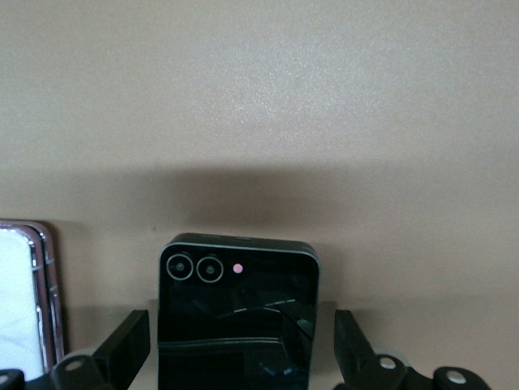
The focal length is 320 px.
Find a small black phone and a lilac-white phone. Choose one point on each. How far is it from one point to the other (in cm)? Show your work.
Small black phone: at (237, 312), depth ≈ 13.8 cm
Lilac-white phone: at (23, 301), depth ≈ 14.0 cm
Offset across the image ≈ 9.6 cm
Depth offset = 14.0 - 13.8 = 0.2 cm
Total distance = √(offset across the image² + depth offset²) = √(9.6² + 0.2²) = 9.6 cm
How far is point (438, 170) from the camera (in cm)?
14.1
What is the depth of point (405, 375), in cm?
10.0
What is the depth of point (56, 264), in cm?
15.6
